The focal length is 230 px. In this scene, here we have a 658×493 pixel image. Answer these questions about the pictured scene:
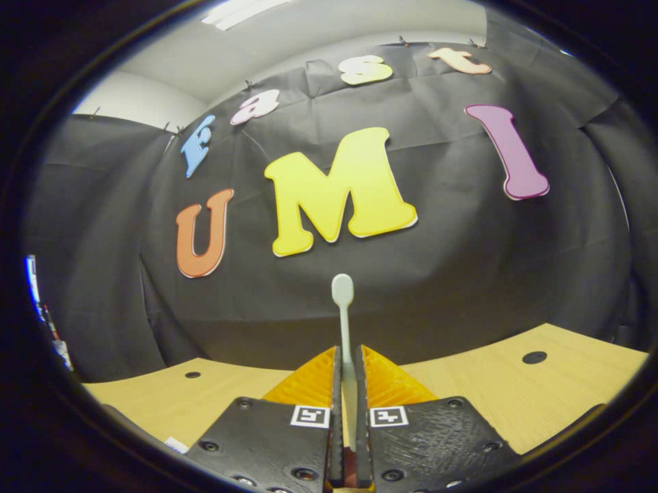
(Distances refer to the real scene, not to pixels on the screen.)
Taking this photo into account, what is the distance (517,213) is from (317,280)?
0.487m

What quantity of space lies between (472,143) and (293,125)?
0.540 meters

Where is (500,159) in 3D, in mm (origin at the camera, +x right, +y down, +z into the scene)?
(381, -232, 347)

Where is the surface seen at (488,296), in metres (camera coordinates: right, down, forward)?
(0.337, 0.120, 0.367)

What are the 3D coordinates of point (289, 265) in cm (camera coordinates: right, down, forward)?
(-9.6, 5.1, 52.4)

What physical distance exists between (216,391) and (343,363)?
1.675 feet

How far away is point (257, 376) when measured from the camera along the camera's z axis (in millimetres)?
478

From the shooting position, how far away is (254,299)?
0.536 m

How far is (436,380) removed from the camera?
1.038 feet

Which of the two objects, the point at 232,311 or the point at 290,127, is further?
the point at 290,127

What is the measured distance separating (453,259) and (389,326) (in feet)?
0.698

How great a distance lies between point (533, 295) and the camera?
0.324 m

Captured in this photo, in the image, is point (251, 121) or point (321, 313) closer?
point (321, 313)

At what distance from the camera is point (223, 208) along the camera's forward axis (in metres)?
0.646

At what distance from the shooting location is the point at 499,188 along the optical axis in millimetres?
355

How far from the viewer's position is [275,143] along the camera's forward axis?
622mm

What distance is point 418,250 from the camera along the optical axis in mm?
425

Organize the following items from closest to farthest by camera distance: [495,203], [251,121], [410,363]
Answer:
[495,203] < [410,363] < [251,121]

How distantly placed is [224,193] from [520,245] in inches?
33.46

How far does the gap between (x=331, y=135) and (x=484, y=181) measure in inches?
16.84

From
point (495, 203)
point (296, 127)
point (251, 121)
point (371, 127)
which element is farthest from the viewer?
point (251, 121)

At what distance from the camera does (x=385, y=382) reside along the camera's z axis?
8.9 cm

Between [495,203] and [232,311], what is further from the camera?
[232,311]
